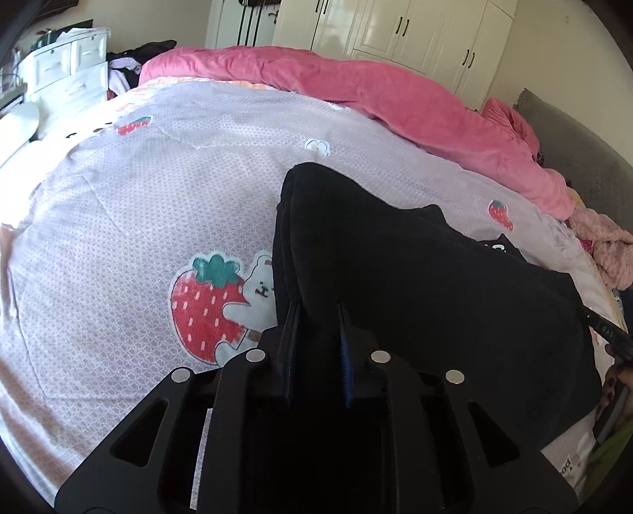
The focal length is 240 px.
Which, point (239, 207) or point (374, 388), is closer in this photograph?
point (374, 388)

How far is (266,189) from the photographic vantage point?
208 millimetres

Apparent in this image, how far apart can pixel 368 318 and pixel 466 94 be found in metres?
3.018

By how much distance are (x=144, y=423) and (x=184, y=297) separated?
93mm

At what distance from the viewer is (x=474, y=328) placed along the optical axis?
0.138 m

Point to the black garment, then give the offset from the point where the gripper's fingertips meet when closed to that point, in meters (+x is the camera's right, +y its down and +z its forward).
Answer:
[415, 285], offset (0.063, -0.014, 0.014)

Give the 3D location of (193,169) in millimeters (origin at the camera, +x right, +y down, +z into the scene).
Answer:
(-117, -78, 201)

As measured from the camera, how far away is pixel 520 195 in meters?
0.401

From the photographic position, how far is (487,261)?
7.42 inches

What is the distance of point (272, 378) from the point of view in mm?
68

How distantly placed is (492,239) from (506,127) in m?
1.026

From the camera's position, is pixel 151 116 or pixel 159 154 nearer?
pixel 159 154

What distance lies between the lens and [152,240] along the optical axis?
0.475 feet

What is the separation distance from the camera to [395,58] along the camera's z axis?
1787mm

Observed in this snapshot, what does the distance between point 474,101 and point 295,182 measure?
9.975 feet

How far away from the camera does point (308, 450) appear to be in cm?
7.5

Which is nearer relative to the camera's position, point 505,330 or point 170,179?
point 505,330

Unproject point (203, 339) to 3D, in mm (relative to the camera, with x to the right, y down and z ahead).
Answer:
(-60, 46, 115)
